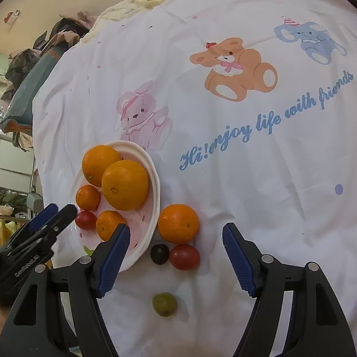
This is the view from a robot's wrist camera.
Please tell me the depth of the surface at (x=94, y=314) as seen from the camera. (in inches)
Its depth is about 1.6 inches.
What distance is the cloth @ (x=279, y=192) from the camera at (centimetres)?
Estimated at 14.4 centimetres.
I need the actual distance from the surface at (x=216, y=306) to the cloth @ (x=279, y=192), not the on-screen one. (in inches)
approx 5.3 inches
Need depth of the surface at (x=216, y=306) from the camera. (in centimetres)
It's about 13.7 centimetres away.
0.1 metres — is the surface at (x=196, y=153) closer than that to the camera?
No
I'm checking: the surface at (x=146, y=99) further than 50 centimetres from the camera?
No
